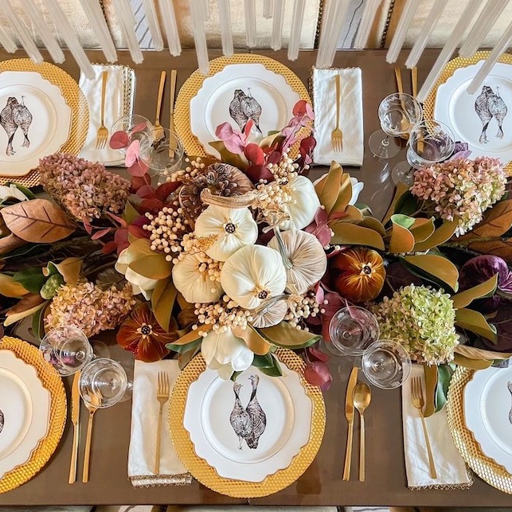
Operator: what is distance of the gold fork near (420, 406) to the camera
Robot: 138.8 cm.
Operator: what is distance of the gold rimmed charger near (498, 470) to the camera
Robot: 137.0 cm.
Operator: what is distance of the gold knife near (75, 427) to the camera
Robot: 138.8 cm.
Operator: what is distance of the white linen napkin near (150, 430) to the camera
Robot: 138.9 cm.
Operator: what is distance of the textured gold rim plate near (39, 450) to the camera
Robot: 137.5 cm.
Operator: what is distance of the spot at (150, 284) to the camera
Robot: 117.1 cm.
